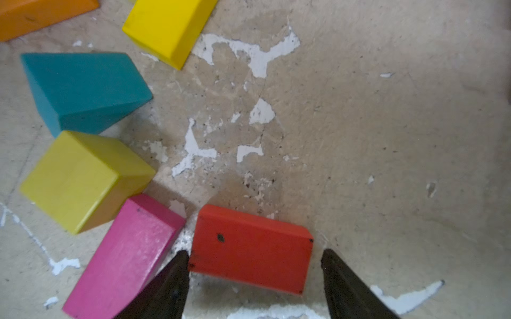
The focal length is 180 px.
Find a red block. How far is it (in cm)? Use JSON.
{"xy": [247, 248], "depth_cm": 8.8}
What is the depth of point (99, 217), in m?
0.083
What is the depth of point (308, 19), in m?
0.108
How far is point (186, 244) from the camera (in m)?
0.104
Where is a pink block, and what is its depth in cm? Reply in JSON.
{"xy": [146, 227], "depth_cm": 9.0}
